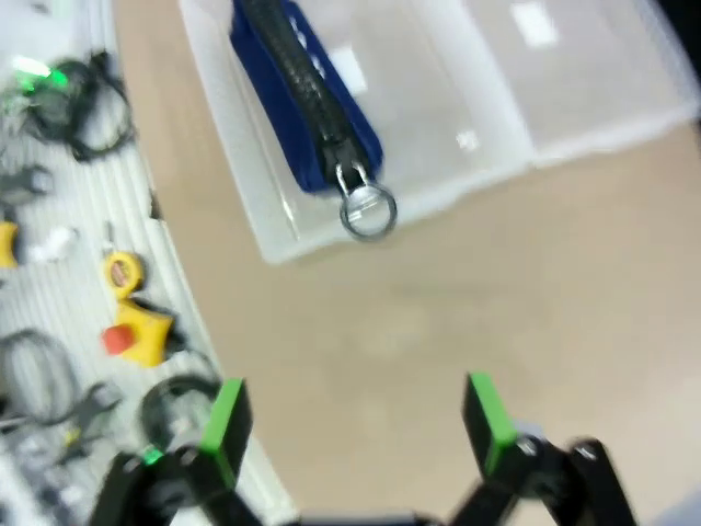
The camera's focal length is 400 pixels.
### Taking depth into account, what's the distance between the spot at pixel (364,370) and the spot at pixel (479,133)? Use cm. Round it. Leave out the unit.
24

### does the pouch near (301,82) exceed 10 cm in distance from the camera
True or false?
true

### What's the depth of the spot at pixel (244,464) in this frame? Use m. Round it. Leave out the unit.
0.54

